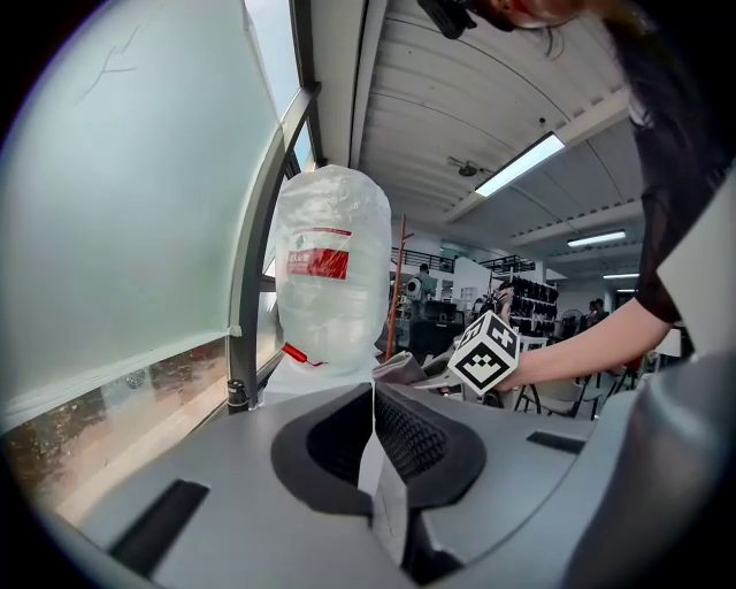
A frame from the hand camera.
<question>Camera distance of the surface at <339, 397>, in centimetres?</question>
<answer>8.6 cm</answer>
<question>Is the surface at <455, 159> located more distant from the camera compared to the surface at <330, 250>? Write 1 for yes and 0 for no.</question>
<answer>1</answer>
<question>how far the surface at <455, 159> from the surface at <330, 250>
Measure in centimetres.</question>
<answer>245.3 cm</answer>
